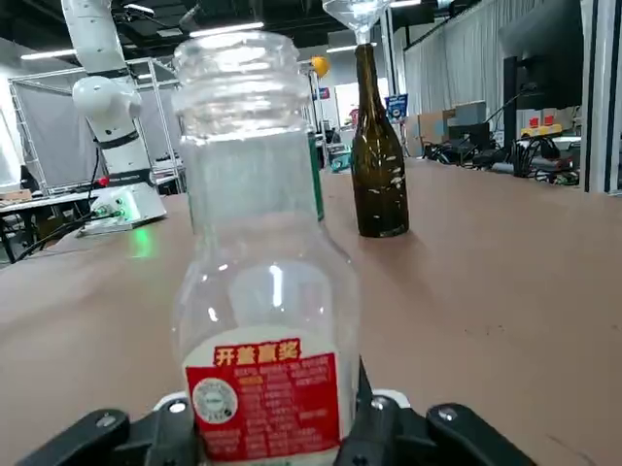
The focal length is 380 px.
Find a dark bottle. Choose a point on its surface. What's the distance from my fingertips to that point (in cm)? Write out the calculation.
Where the fingertips would meet: pixel (291, 366), depth ≈ 15.6 cm
Dark bottle: pixel (377, 165), depth ≈ 58.1 cm
Forward = object depth − fingertip depth = 58.1 − 15.6 = 42.5 cm
Right of the fingertips ≈ 10.9 cm
Down from the fingertips ≈ -16.2 cm
Total distance = √(forward² + right² + down²) = √(42.5² + 10.9² + (-16.2)²) = 46.8 cm
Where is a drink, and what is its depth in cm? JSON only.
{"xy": [263, 290], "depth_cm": 10.0}
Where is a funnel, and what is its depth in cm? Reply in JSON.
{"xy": [358, 15], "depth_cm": 56.3}
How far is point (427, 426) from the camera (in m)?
0.102
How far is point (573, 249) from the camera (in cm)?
44.4
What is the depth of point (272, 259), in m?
0.105
